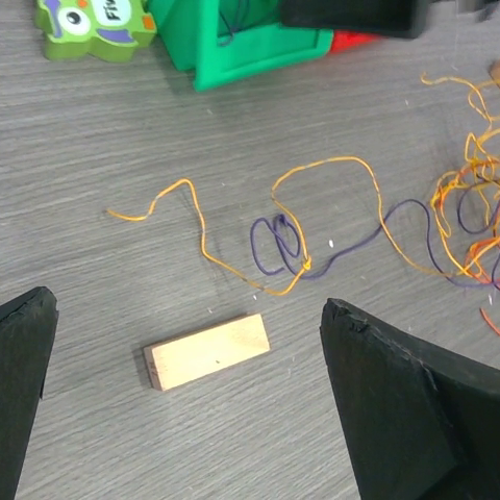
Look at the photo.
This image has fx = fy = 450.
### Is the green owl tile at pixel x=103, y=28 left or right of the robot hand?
Going by the photo, left.

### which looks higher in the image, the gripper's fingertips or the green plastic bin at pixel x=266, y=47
The green plastic bin at pixel x=266, y=47 is higher in the image.

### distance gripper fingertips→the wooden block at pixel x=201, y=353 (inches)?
I estimate 4.6 in.

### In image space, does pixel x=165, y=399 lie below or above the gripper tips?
Pixel x=165, y=399 appears below the gripper tips in the picture.

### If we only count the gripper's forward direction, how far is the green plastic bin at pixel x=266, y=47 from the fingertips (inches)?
About 8.2 in along the axis.

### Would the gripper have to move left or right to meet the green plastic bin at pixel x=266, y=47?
Right.

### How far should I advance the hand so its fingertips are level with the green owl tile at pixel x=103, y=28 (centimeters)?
19.2 cm.

